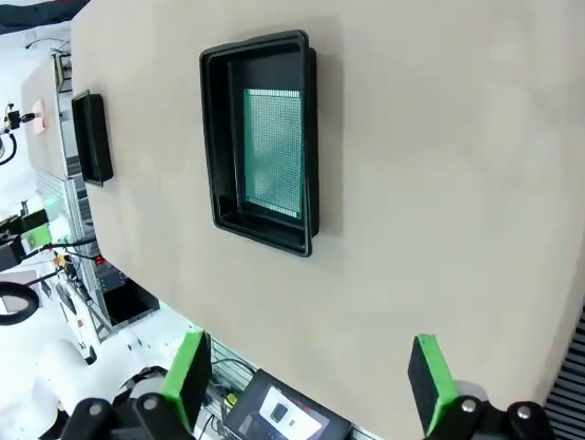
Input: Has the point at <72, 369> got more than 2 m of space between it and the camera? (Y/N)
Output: N.
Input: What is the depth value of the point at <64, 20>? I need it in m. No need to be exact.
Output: About 2.28 m.
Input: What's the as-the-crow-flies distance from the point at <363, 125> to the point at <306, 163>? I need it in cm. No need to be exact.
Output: About 5 cm.
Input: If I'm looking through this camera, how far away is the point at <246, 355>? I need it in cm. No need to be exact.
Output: About 51 cm.
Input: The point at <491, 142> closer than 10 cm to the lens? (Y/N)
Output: N.
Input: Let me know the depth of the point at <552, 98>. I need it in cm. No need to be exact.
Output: About 18 cm.
